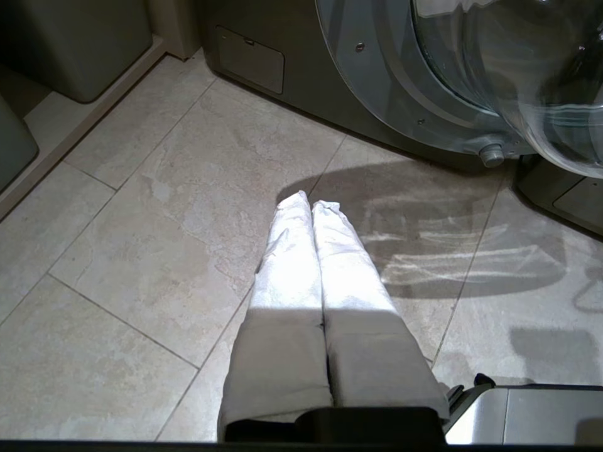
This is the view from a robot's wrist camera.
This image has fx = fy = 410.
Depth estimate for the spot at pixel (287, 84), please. 33.7 in
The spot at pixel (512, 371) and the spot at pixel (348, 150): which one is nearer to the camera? the spot at pixel (512, 371)
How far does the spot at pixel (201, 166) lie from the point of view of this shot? 33.1 in
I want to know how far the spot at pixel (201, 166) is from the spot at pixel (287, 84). 9.8 in
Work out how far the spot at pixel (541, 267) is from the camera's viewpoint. 31.2 in
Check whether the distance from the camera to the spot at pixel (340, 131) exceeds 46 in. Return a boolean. false
